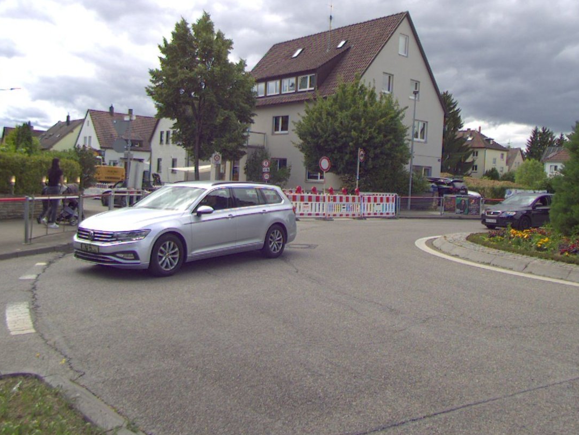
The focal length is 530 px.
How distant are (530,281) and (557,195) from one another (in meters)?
5.32

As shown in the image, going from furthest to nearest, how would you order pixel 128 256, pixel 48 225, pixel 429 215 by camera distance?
pixel 429 215, pixel 48 225, pixel 128 256

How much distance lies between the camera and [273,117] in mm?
39122

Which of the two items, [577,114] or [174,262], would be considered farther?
[577,114]

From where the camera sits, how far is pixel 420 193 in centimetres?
2613

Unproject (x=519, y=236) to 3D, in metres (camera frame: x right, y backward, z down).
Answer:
(5.37, -12.66, 0.40)

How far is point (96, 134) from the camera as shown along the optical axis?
64909 millimetres

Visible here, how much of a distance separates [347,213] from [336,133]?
18.5ft

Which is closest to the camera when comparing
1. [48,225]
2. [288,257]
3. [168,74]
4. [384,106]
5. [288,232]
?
[288,257]

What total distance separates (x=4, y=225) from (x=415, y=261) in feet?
30.7

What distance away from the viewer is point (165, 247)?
8.39 metres

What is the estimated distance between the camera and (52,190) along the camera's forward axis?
43.5 ft

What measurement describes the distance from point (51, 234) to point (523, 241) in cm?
1034

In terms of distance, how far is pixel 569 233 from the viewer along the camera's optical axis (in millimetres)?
11946

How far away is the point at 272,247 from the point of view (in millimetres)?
10939

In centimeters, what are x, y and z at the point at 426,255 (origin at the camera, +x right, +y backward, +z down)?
(270, -1074, 72)

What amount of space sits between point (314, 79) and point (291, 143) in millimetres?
4493

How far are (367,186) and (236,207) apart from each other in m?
19.5

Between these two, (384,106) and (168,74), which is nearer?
(384,106)

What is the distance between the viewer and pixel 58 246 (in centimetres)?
1061

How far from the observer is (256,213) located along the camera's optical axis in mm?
10182

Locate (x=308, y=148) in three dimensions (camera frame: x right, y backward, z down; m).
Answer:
(1.12, -31.30, -3.94)

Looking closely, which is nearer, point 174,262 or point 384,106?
point 174,262
